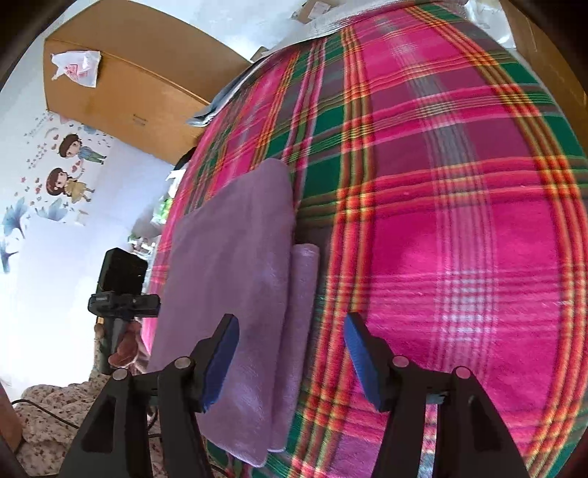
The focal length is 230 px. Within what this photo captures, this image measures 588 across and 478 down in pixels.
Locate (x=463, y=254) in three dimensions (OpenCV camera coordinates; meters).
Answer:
(0.085, -0.002, 0.088)

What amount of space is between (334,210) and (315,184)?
36mm

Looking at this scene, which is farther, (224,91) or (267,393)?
(224,91)

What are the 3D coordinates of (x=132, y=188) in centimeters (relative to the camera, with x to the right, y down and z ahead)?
(-117.6, -51.5, 131.5)

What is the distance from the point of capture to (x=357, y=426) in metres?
0.096

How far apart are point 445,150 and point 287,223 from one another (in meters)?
0.118

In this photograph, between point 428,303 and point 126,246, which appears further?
point 126,246

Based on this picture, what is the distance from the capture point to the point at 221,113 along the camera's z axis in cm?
56.8

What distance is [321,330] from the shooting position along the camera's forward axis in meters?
0.134

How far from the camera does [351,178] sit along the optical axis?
152 millimetres

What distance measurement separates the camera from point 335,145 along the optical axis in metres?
0.175

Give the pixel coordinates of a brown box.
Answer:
(121, 77)

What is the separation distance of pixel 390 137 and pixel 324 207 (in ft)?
0.245

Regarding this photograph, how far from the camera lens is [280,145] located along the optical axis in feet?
0.785

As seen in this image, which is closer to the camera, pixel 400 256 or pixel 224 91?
pixel 400 256

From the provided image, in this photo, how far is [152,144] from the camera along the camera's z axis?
123.4 cm

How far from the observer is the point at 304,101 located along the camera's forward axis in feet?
0.784

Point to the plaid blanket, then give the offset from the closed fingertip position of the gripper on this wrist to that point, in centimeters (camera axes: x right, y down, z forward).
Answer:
(459,221), offset (8.6, -5.6, -3.7)

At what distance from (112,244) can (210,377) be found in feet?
5.566
